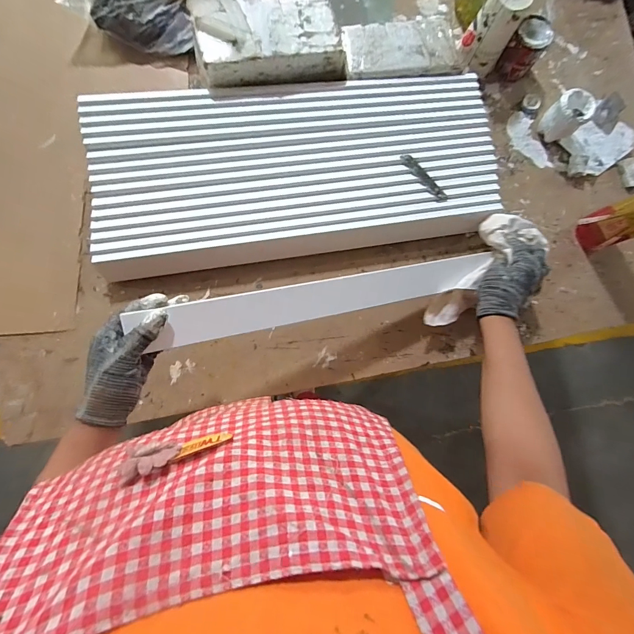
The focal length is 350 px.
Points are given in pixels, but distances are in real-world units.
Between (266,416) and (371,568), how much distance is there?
0.12m

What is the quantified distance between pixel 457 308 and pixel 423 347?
8.9cm

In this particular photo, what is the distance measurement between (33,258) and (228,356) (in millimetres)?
333

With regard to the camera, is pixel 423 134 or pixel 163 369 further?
pixel 423 134

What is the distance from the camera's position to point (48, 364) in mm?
529

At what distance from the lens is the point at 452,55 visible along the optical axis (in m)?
0.61

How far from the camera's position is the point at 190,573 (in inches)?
6.63

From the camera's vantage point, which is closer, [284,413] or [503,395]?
[284,413]

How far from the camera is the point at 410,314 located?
1.930 ft

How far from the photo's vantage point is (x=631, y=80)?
707mm

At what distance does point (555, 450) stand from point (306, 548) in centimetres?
35.1

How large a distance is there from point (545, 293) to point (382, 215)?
341 mm

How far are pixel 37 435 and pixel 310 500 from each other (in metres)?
0.54

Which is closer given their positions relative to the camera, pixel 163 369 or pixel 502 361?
pixel 502 361

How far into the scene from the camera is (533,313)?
0.64 meters

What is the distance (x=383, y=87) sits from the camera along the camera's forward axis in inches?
23.73

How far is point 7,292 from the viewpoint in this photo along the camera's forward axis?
53.1cm

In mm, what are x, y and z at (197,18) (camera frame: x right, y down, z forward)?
(-182, -452, 531)

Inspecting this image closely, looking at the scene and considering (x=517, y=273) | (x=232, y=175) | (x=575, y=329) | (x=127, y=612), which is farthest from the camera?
(x=575, y=329)

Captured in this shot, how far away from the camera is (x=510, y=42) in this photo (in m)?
0.64

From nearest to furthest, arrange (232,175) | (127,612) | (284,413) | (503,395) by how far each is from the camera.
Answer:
(127,612) → (284,413) → (503,395) → (232,175)

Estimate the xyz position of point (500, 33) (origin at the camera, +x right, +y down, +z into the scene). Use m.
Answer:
(0.312, -0.483, 0.597)

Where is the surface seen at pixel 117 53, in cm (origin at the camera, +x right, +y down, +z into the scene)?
(-33.7, -44.5, 59.2)
